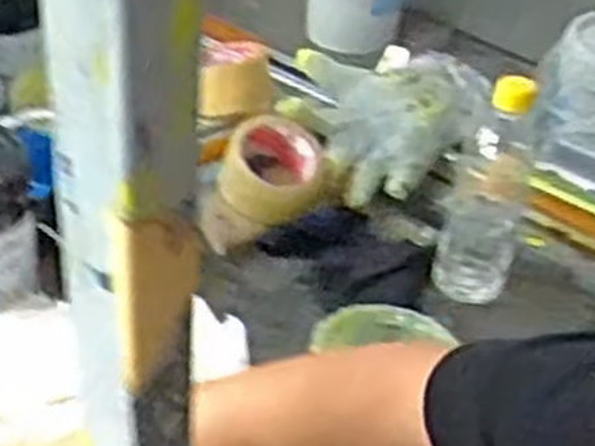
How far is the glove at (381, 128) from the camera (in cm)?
108.4
